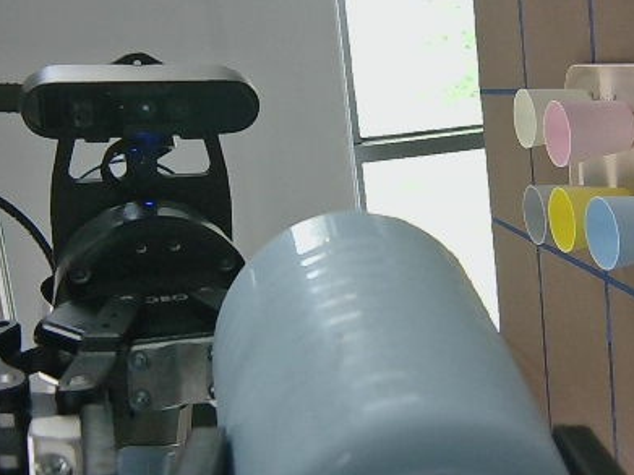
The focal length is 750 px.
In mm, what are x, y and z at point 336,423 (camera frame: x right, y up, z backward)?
(3, -28, -114)

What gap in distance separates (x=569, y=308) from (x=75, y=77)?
0.981 metres

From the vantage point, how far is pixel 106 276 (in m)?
0.269

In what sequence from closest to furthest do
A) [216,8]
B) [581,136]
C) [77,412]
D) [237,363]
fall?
[237,363] → [77,412] → [581,136] → [216,8]

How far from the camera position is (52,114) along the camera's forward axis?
0.263 metres

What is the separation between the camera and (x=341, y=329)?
0.134 m

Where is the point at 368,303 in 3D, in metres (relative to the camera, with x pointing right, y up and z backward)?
(0.010, -0.012, -0.140)

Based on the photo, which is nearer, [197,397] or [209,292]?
[197,397]

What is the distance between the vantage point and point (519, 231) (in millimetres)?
1295

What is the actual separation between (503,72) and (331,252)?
3.807ft

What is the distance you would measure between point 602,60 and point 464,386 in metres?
0.863

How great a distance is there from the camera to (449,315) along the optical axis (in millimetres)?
140

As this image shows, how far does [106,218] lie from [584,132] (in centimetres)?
65.6

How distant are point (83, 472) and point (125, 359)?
4.6cm

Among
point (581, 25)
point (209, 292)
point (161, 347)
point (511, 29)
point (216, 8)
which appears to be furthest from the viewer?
point (216, 8)

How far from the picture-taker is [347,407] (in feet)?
0.379

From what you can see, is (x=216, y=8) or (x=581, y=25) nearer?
(x=581, y=25)

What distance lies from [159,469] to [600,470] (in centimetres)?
17.6

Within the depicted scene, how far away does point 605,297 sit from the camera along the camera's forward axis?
0.987 m

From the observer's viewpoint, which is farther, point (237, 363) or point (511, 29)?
point (511, 29)

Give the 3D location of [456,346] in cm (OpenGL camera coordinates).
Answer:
(2.4, -1.9, -13.0)

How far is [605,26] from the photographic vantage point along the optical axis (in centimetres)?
86.5

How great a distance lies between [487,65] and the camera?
1.329m
